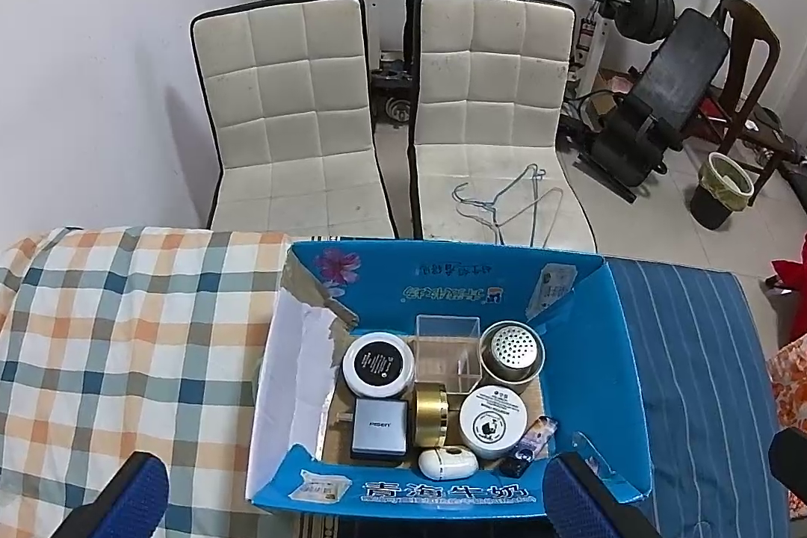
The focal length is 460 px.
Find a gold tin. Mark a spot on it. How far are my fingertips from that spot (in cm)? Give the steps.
Where the fingertips would meet: at (352, 439), depth ≈ 13.1 cm
Gold tin: at (430, 416), depth ≈ 41.7 cm
Forward = object depth - fingertip depth = 41.7 - 13.1 = 28.6 cm
Right of the fingertips ≈ 7.2 cm
Down from the fingertips ≈ 5.5 cm
Straight-line distance = √(forward² + right² + down²) = √(28.6² + 7.2² + 5.5²) = 30.0 cm
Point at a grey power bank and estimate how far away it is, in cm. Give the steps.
Pixel: (380, 427)
Opposite edges: (378, 457), (380, 399)
Size in the image = √((380 - 378)² + (457 - 399)²) = 58 px
True size ≈ 5.8 cm
Depth = focal length · true size / size in the image = 460 · 5.8 / 58 = 46.0 cm
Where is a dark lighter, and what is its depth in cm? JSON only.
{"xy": [530, 446], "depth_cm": 42.4}
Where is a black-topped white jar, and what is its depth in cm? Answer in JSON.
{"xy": [378, 364], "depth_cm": 47.8}
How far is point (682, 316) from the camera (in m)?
0.522
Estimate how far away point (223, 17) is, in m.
0.848
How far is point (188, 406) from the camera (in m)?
0.494
